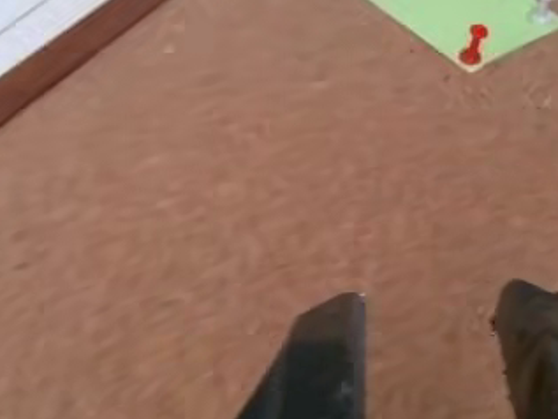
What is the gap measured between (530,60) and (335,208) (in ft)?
0.307

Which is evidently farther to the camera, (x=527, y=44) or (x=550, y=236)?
(x=527, y=44)

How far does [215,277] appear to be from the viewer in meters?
0.190

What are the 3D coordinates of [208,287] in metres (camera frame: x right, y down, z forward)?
(-0.018, 0.021, 0.188)

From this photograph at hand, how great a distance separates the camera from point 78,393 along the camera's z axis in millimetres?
173

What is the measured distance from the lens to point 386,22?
0.841 ft

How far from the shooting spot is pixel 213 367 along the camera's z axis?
17.2cm

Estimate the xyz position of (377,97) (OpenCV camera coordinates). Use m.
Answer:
(0.033, -0.037, 0.230)

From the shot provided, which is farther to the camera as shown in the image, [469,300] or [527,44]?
[527,44]

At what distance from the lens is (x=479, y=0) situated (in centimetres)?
25.9

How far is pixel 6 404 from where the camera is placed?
17.4cm

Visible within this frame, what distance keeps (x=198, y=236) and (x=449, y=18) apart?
0.127 metres

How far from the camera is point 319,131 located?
0.222 meters

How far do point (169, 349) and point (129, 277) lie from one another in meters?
0.027

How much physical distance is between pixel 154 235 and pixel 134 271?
0.043 feet

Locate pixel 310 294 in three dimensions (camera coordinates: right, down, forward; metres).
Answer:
(0.009, 0.023, 0.182)

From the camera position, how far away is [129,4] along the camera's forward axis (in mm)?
278

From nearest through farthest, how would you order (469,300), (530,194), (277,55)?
1. (469,300)
2. (530,194)
3. (277,55)

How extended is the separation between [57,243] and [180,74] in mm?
76

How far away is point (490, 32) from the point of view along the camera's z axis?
9.68 inches

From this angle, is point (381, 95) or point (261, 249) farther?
point (381, 95)

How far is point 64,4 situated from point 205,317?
17.7 cm

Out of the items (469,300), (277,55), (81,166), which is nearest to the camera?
(469,300)
